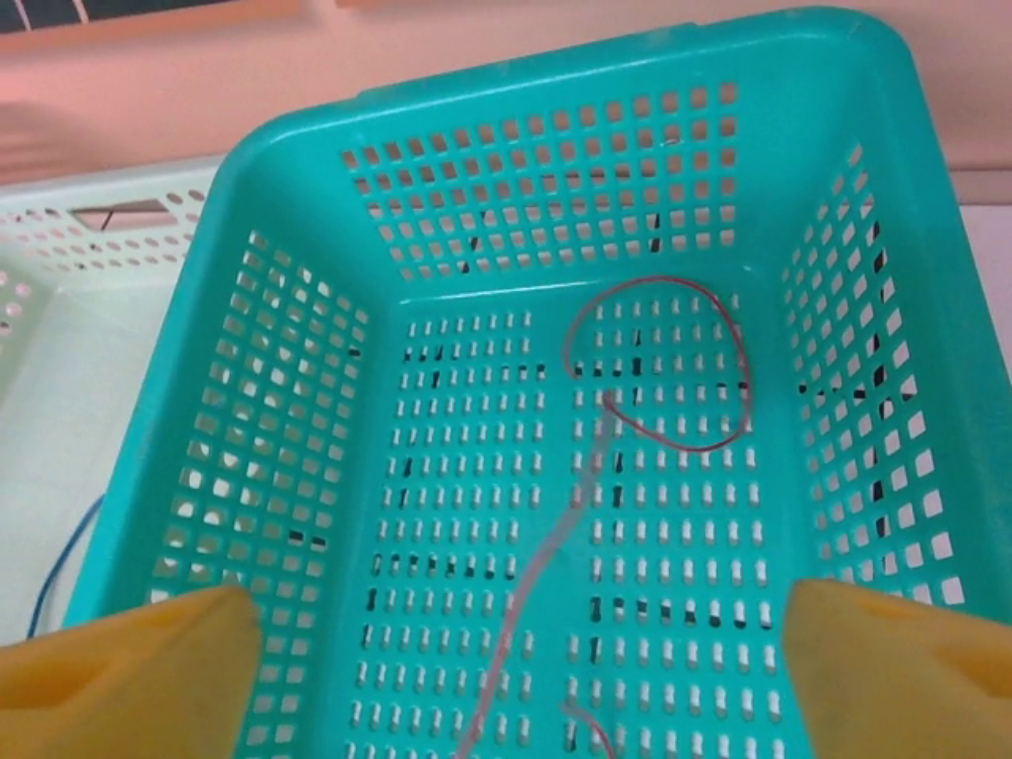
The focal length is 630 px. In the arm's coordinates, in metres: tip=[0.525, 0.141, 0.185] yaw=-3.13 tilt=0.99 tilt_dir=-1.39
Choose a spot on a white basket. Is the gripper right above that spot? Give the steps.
White basket: pixel (86, 288)
Spot straight below the gripper: (633, 684)
Error right in the image ≈ -0.337 m
Error up in the image ≈ 0.250 m
Image right, in the arm's axes = (cos(yaw), sin(yaw)) = (cos(-3.13), sin(-3.13)) = (-1.000, -0.012)
Image up, in the arm's axes = (-sin(yaw), cos(yaw)) = (0.012, -1.000)
Move = error right × image right + error up × image up = -0.337 × (-1.000, -0.012) + 0.250 × (0.012, -1.000) = (0.340, -0.246) m
Target = tip + move = (0.525, 0.141) + (0.340, -0.246) = (0.865, -0.105) m
Length of the move = √(0.340² + (-0.246)²) = 0.420 m
Lined up (within 0.02 m)? 0.420 ≥ 0.02, so no
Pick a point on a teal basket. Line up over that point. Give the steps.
Teal basket: pixel (359, 438)
Spot straight below the gripper: (633, 684)
Error right in the image ≈ -0.120 m
Error up in the image ≈ 0.112 m
Image right, in the arm's axes = (cos(yaw), sin(yaw)) = (cos(-3.13), sin(-3.13)) = (-1.000, -0.012)
Image up, in the arm's axes = (-sin(yaw), cos(yaw)) = (0.012, -1.000)
Move = error right × image right + error up × image up = -0.120 × (-1.000, -0.012) + 0.112 × (0.012, -1.000) = (0.121, -0.111) m
Target = tip + move = (0.525, 0.141) + (0.121, -0.111) = (0.646, 0.030) m
Length of the move = √(0.121² + (-0.111)²) = 0.164 m
Lined up to begin with (within 0.02 m)? 0.164 ≥ 0.02, so no
